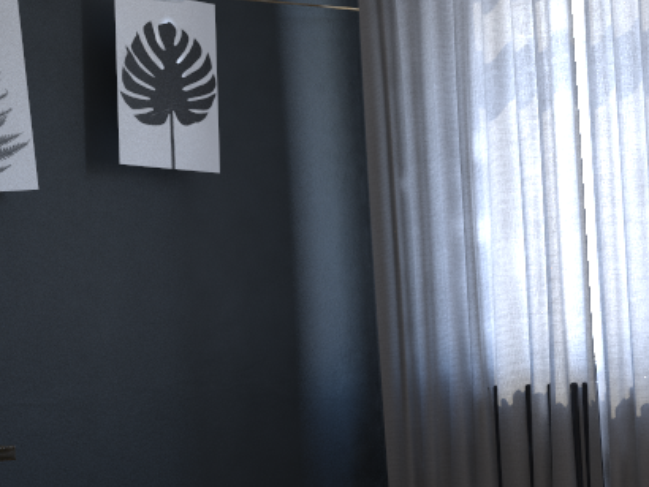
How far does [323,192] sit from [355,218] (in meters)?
0.18

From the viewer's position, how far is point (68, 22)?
14.9ft

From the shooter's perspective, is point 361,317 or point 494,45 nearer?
point 494,45

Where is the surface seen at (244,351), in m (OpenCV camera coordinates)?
(-0.28, 0.38, 4.89)

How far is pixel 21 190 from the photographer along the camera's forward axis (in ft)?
14.3

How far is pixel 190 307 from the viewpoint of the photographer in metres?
4.75

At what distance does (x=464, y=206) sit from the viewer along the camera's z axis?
15.7ft

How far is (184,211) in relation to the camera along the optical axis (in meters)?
4.78

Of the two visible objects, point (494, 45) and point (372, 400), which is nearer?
point (494, 45)

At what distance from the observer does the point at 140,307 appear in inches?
182

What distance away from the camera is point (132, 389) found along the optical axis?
456cm

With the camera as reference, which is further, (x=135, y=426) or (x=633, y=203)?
(x=135, y=426)

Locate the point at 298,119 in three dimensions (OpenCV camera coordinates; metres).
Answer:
(-0.10, -0.45, 5.17)

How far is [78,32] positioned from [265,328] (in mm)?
1196

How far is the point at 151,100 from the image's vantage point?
4.60 meters

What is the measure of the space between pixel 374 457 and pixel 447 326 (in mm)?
686

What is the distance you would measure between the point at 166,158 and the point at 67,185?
34 cm

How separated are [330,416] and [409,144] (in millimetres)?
1027

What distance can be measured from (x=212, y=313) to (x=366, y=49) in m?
1.12

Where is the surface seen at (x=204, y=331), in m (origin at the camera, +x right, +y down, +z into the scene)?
(-0.41, 0.30, 4.79)

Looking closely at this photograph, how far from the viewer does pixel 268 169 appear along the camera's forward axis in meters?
5.05

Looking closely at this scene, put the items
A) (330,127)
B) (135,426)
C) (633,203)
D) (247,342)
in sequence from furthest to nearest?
(330,127)
(247,342)
(135,426)
(633,203)

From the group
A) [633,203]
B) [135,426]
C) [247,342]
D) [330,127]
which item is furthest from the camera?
[330,127]
